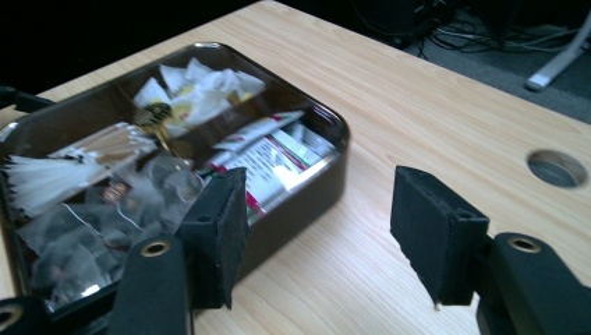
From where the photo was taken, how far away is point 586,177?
281 millimetres

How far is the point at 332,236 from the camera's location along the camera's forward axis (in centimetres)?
25.9

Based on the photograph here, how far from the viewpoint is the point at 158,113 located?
0.249 m

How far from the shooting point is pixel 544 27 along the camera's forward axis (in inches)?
66.65

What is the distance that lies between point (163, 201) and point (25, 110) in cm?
29.3

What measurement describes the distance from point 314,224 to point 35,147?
0.293 metres

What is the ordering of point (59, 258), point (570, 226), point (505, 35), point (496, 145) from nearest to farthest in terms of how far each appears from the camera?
1. point (59, 258)
2. point (570, 226)
3. point (496, 145)
4. point (505, 35)

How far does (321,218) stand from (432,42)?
5.845 ft

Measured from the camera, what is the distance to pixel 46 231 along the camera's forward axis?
0.216 metres

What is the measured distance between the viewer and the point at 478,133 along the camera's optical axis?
32.7 cm

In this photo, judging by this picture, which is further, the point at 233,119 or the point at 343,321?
the point at 233,119

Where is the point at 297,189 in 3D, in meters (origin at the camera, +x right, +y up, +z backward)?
(0.002, -0.016, -0.216)

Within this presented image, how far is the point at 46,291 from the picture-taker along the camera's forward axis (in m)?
0.190

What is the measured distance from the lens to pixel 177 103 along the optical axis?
303 mm

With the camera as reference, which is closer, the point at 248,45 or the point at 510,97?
the point at 510,97

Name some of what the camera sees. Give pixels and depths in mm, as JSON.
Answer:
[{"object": "tray", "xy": [297, 217], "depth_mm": 240}]

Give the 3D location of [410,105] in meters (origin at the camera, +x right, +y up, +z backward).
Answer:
(0.139, 0.074, -0.364)

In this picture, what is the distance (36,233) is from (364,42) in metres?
0.455
